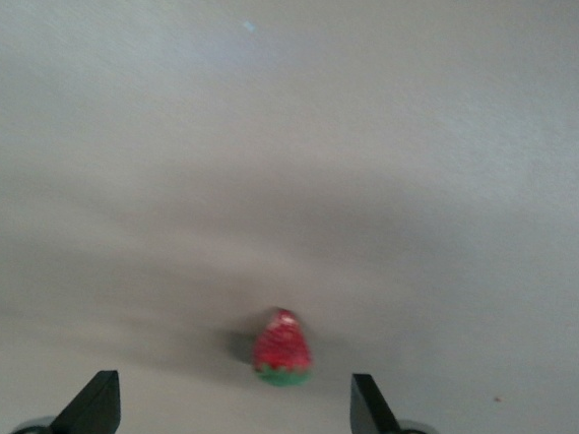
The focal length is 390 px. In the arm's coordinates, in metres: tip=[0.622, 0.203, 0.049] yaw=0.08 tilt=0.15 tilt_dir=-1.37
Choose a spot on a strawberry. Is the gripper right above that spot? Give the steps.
Strawberry: at (280, 352)
Where the gripper would land: (241, 320)
Gap right in the image: about 0.020 m
Gap up in the image: about -0.008 m
Image right, in the arm's axes = (cos(yaw), sin(yaw)) = (cos(0.08), sin(0.08)) = (0.997, 0.080)
Image up, in the arm's axes = (-sin(yaw), cos(yaw)) = (-0.080, 0.997)
Move = gap right * image right + gap up * image up = 0.020 * (0.997, 0.080) + (-0.008) * (-0.080, 0.997) = (0.021, -0.006) m
Target = tip + move = (0.622, 0.203) + (0.021, -0.006) = (0.643, 0.197) m
Distance to move = sqrt(0.021^2 + (-0.006)^2) = 0.022 m
Lined up (within 0.02 m)? 0.022 >= 0.02, so no
